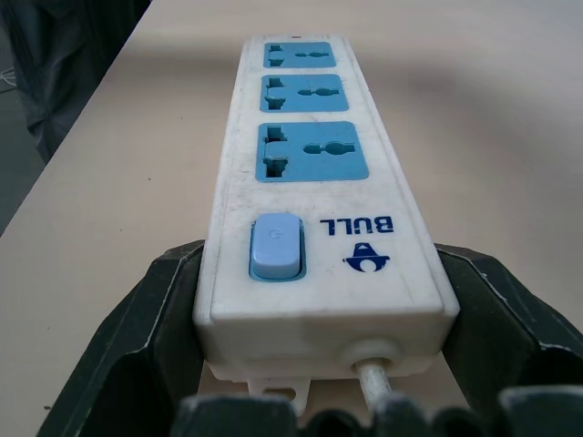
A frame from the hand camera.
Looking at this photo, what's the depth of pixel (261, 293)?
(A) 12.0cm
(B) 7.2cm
B

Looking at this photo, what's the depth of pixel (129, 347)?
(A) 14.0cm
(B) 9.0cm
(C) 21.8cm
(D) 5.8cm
D

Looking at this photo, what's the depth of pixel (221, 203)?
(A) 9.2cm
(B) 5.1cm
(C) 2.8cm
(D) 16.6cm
A

